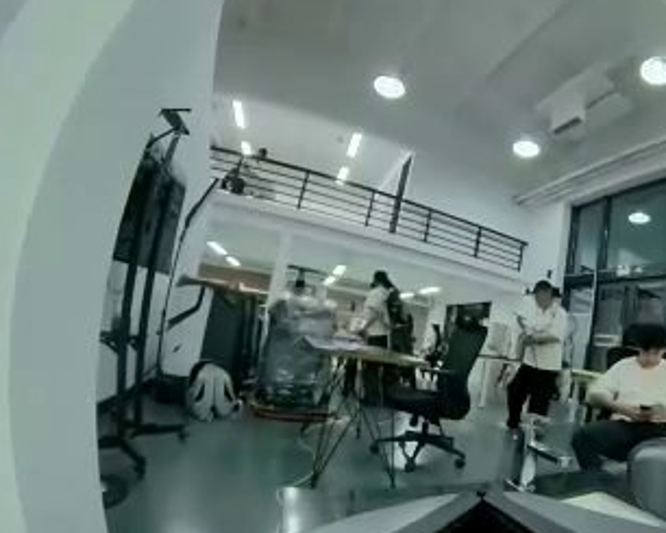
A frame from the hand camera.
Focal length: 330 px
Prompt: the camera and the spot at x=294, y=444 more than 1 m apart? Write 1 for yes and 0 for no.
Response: 1

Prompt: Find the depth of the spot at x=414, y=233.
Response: 7.03 m

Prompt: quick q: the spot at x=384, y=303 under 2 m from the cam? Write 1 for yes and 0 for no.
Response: 0

